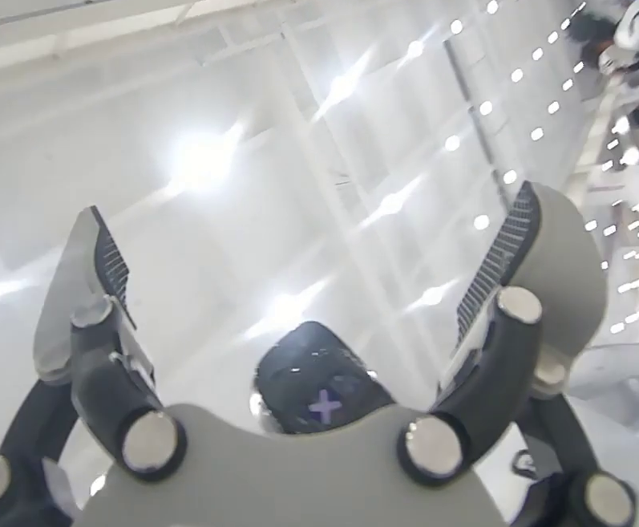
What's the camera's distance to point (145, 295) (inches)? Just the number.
135.1

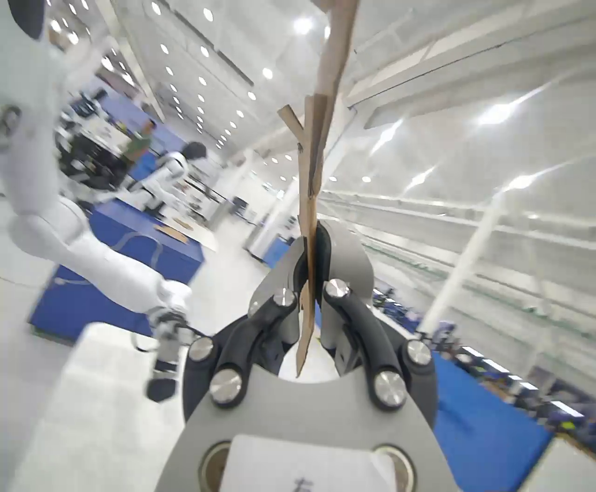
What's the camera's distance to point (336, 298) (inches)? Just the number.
3.3

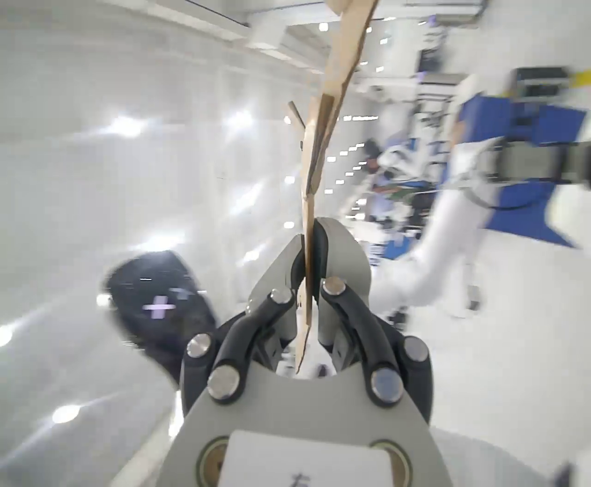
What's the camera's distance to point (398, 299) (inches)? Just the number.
23.0

